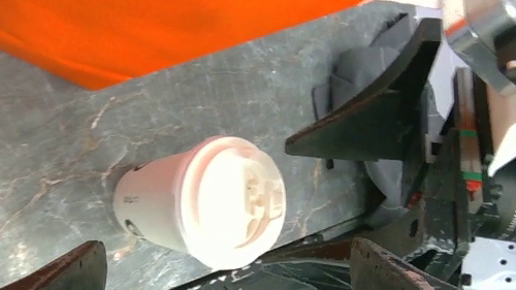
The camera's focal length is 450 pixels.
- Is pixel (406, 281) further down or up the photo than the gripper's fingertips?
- Pixel (406, 281) is further down in the photo.
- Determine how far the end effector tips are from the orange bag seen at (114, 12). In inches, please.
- The gap from the gripper tips to the orange bag is around 5.2 inches.
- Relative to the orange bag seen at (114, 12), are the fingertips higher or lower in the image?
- In the image, the fingertips appear lower than the orange bag seen at (114, 12).
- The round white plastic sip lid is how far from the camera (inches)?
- The round white plastic sip lid sits 11.5 inches from the camera.
